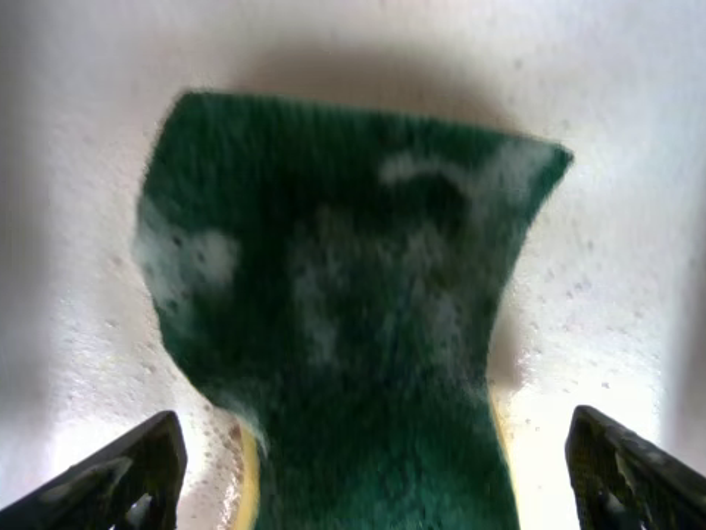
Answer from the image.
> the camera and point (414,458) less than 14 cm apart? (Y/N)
Y
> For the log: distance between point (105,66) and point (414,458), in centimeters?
Straight line: 9.8 cm.
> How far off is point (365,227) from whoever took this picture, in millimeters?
Around 91 mm.
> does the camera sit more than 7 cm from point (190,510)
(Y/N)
Y
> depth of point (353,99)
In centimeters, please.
It's about 9.7 cm away.
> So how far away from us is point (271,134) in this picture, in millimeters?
It's about 89 mm away.
